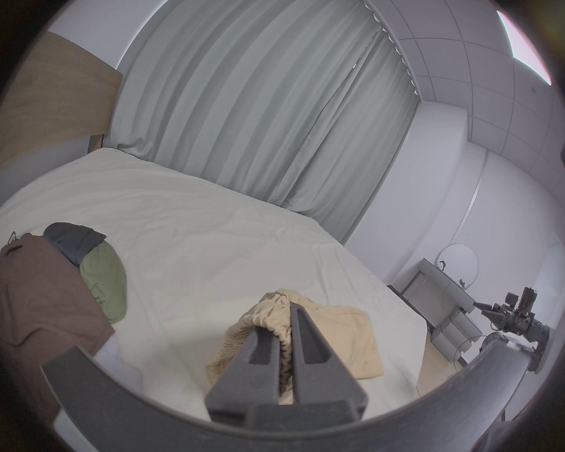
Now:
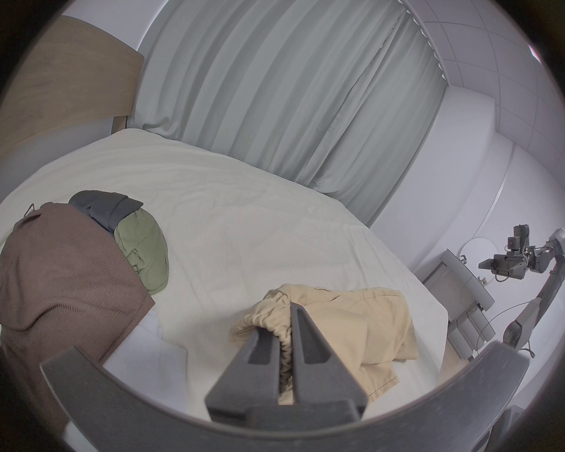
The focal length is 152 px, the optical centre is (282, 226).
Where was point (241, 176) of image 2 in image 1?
[209, 199]
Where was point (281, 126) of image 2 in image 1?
[252, 148]
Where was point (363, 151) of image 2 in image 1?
[335, 169]
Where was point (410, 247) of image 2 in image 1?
[386, 259]
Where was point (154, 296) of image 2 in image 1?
[113, 324]
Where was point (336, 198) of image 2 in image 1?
[310, 216]
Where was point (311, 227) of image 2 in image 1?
[276, 250]
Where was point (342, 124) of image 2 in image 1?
[313, 144]
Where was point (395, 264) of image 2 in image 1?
[368, 281]
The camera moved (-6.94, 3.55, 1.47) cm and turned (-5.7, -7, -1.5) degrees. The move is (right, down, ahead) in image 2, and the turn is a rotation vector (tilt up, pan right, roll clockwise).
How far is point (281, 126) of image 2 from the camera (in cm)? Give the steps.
Same point in image 1: (252, 148)
Lens distortion: too large to triangulate
Estimated depth ≈ 100.3 cm
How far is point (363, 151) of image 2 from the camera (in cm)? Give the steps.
Same point in image 1: (335, 169)
Lens distortion: too large to triangulate
Estimated depth ≈ 129.9 cm
